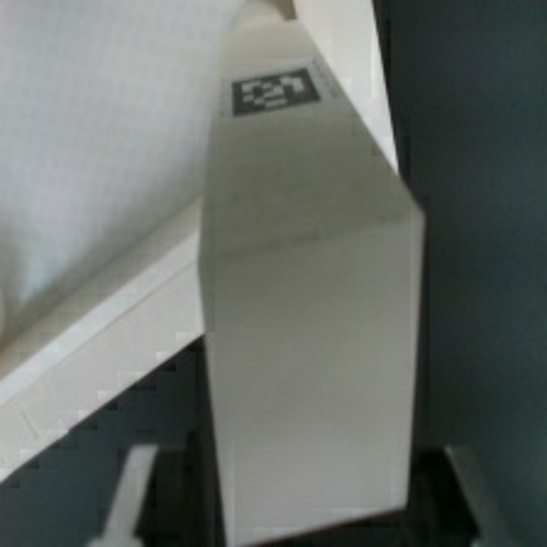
Question: Kindly provide the distance between the spot at pixel (360, 62) and the spot at pixel (194, 216). Use m. No need to be exact. Answer in JSON.
Answer: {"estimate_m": 0.08}

Question: Looking at this photo, what's the depth of the spot at pixel (194, 216)? Use m. No need to be exact. Answer in JSON.
Answer: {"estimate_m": 0.18}

Question: ok so the spot at pixel (260, 181) and the spot at pixel (35, 340), which one is further away from the camera in this shot
Answer in JSON.
Answer: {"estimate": "spot at pixel (35, 340)"}

Question: Judge whether the spot at pixel (465, 445) lies more than 0.13 m away from the camera. Answer in JSON.
Answer: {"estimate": true}

Question: What is the Euclidean distance between the spot at pixel (372, 445) and the spot at pixel (260, 181)? Use m. No need to be exact. Answer in JSON.
Answer: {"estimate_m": 0.03}

